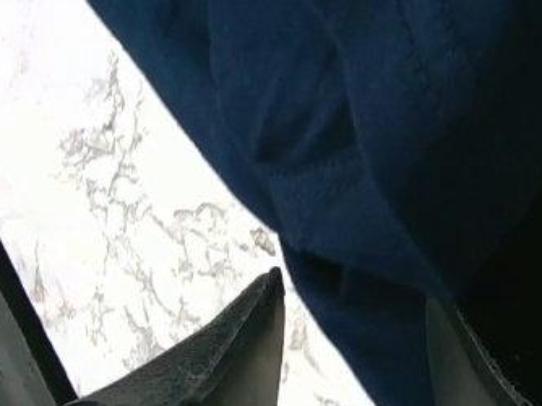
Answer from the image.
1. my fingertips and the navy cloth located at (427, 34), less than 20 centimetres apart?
yes
